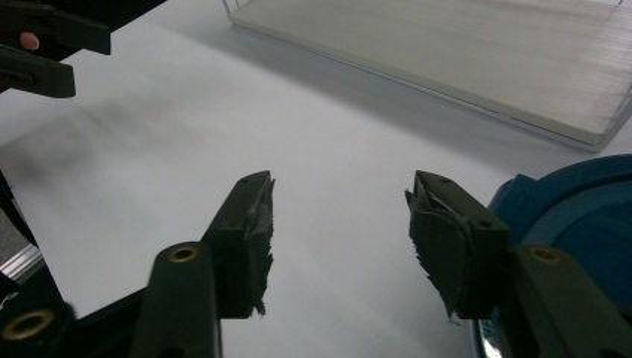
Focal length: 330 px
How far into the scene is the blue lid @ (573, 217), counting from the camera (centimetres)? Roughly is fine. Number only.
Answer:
12
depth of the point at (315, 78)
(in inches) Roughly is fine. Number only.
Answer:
12
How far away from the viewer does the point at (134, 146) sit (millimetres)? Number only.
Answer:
306
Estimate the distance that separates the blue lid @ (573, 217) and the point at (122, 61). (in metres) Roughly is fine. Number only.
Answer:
0.47
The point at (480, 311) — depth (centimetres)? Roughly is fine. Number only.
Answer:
8
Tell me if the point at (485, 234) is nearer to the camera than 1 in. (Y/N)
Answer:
N
